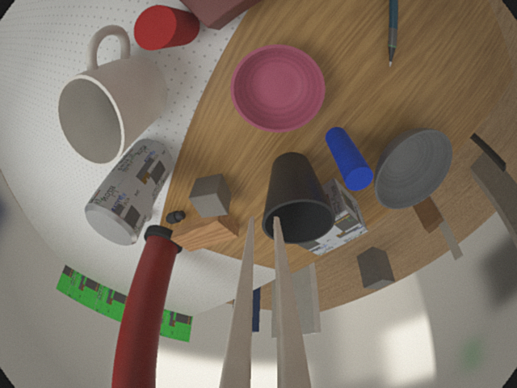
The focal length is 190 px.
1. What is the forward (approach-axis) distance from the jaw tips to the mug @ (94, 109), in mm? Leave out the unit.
99
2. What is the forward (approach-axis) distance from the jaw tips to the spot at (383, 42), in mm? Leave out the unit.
121
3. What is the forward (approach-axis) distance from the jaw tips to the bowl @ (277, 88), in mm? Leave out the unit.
120
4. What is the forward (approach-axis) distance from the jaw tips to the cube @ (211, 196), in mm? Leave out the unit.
87
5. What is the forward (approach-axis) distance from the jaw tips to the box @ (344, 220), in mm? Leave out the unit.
62
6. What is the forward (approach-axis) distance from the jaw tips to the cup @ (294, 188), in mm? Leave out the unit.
50
